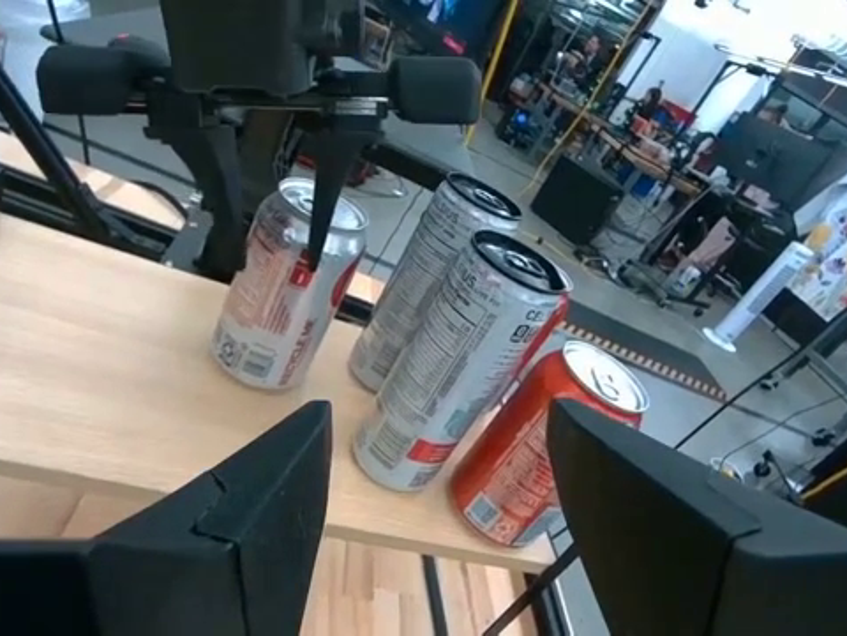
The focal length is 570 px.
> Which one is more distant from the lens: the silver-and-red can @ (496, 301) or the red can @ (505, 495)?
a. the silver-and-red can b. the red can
b
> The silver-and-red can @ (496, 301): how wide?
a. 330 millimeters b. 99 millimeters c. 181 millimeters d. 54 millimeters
d
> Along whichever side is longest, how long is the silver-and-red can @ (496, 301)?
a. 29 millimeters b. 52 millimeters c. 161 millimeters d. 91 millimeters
c
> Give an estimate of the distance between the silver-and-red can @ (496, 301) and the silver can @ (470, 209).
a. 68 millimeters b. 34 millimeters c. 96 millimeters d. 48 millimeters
c
